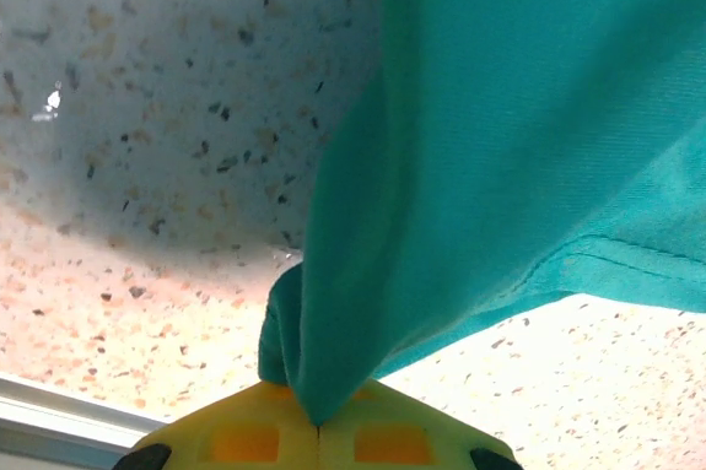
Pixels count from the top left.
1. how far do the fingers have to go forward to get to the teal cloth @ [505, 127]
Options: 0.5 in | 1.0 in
0.5 in
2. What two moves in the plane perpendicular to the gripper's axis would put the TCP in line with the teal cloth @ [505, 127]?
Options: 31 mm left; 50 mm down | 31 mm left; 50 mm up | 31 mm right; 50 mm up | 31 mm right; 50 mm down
31 mm right; 50 mm up
